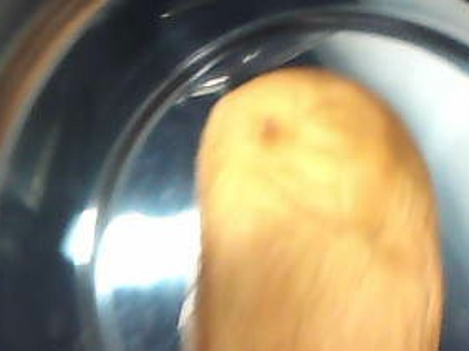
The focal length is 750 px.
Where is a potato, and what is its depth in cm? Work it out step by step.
Location: (312, 340)
Endpoints: (199, 272), (439, 272)
Span in pixels = 439 − 199 = 240 px
True span ≈ 4.5 cm
Depth = focal length × true span / span in pixels = 750 × 4.5 / 240 = 14.1 cm
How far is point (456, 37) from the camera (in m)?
0.201
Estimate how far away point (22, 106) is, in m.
0.166
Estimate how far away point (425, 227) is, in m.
0.140
